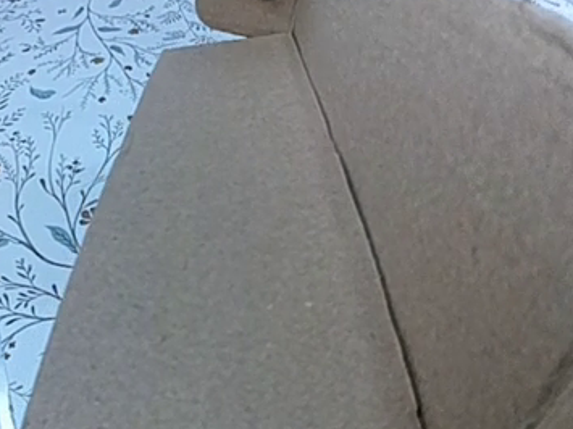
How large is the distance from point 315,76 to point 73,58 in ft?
1.183

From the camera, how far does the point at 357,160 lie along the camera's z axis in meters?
0.099

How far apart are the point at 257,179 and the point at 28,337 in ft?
0.668

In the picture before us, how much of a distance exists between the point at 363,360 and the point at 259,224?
3.2 centimetres

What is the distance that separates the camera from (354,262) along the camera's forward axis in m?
0.082

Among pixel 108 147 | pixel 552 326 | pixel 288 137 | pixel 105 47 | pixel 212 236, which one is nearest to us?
pixel 552 326

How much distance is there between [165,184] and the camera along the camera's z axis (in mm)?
101

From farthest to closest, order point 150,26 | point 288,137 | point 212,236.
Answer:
point 150,26 > point 288,137 > point 212,236

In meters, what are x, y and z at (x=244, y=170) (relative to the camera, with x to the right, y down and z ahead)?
(-0.008, -0.008, 0.105)

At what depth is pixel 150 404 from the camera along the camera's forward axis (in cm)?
6.0

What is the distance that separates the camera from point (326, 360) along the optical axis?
66 millimetres

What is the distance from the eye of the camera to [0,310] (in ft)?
0.846

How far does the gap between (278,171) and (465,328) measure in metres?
0.056

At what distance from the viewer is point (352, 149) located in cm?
10.2

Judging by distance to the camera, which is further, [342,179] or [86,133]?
[86,133]

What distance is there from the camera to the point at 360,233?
0.088 metres

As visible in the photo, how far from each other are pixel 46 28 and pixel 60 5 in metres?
0.050

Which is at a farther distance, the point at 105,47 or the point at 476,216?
the point at 105,47

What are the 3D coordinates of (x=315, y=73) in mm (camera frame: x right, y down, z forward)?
(8, -37, 142)

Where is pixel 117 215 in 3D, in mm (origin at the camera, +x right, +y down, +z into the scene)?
(-29, 0, 92)

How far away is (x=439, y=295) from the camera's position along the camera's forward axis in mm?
63

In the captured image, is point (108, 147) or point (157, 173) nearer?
point (157, 173)

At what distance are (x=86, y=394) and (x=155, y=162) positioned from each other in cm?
5.8
